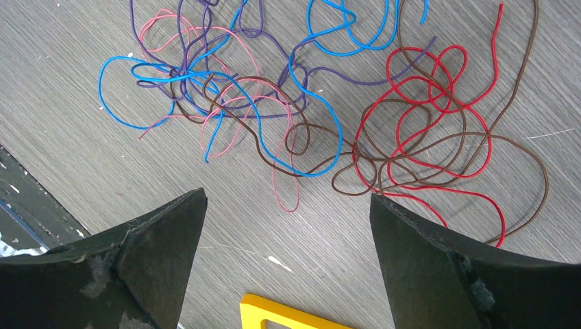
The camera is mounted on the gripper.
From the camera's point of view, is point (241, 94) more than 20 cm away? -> yes
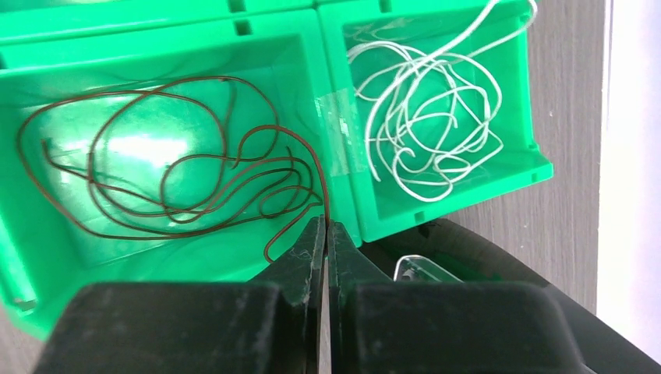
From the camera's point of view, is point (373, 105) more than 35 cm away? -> no
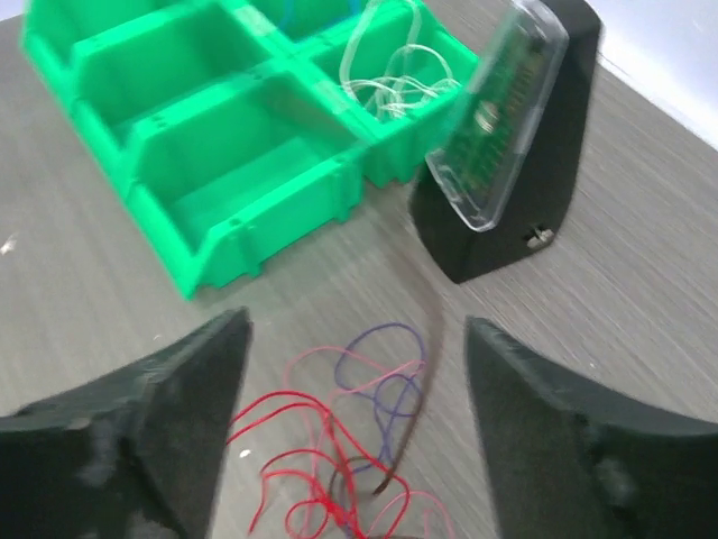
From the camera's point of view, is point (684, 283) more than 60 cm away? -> no
